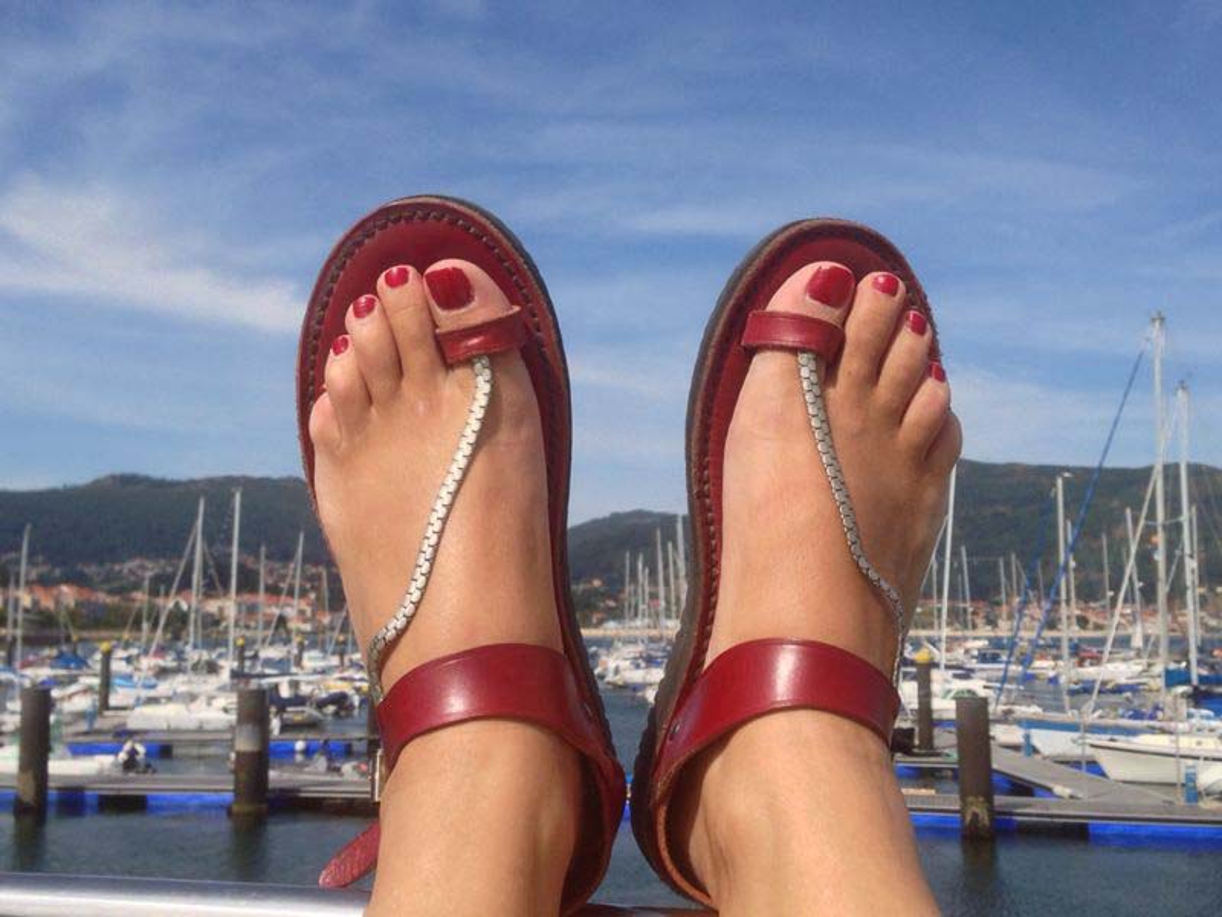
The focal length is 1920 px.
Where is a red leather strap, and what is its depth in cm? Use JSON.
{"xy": [756, 697], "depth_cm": 62.3}
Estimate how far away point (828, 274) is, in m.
0.665
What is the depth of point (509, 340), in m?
0.662
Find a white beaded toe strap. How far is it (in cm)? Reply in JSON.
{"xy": [434, 528], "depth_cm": 65.2}
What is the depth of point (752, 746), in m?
0.621
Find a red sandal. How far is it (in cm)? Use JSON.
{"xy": [756, 661], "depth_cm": 62.9}
